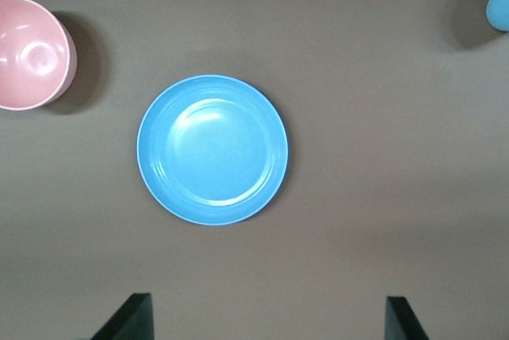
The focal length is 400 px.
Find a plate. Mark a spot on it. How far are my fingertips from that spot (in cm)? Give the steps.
Where the fingertips would meet: pixel (272, 305), depth ≈ 16.4 cm
Plate: pixel (212, 149), depth ≈ 54.0 cm
Forward = object depth - fingertip depth = 54.0 - 16.4 = 37.6 cm
Right of the fingertips ≈ -10.8 cm
Down from the fingertips ≈ -7.7 cm
Total distance = √(forward² + right² + down²) = √(37.6² + (-10.8)² + (-7.7)²) = 39.9 cm
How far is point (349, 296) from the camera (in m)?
0.571
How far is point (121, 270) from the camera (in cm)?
56.3
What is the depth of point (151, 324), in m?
0.151
